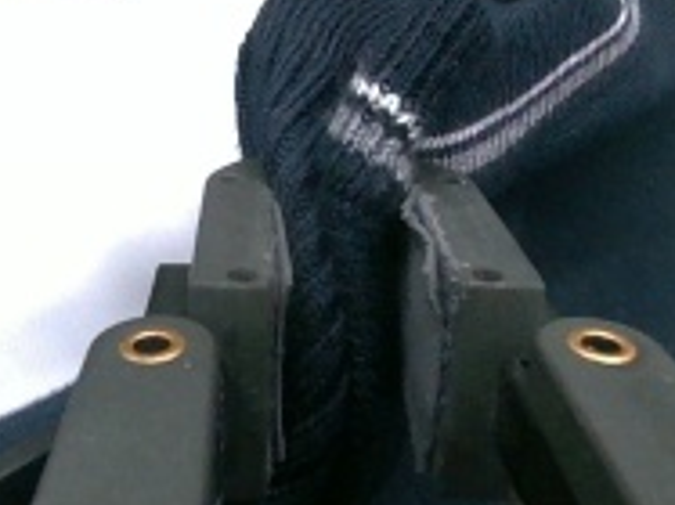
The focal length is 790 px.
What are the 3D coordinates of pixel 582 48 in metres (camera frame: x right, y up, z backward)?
(0.050, 0.042, -0.164)

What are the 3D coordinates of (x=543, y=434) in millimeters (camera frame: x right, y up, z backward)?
(18, -16, -72)

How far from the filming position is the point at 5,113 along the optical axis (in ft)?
0.999

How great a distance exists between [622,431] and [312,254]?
0.047 metres

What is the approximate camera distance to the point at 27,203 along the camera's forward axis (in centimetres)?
26.9

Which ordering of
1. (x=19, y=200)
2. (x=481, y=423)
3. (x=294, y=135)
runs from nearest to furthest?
(x=481, y=423)
(x=294, y=135)
(x=19, y=200)

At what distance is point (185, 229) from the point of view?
0.265 m

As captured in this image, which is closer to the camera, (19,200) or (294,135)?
(294,135)

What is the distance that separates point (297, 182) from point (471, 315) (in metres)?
0.036

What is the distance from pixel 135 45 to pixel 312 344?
28.4 centimetres

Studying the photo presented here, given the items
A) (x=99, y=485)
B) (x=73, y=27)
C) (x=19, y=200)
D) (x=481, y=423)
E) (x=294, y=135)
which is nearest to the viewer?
(x=99, y=485)

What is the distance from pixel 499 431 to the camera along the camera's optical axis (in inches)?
3.23

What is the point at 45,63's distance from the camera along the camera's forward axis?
33.1 cm

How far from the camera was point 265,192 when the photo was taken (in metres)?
0.103

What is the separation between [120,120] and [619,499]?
277mm

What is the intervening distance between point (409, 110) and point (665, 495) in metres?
0.071

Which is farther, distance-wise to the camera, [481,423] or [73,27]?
[73,27]

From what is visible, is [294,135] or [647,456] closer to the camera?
[647,456]

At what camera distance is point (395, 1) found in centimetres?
12.3

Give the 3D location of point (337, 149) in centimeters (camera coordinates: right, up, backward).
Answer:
(0.0, 1.5, -11.1)

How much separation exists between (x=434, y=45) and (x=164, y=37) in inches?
10.10

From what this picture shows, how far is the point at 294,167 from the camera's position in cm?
10.9

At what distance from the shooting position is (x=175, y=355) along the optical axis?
71mm
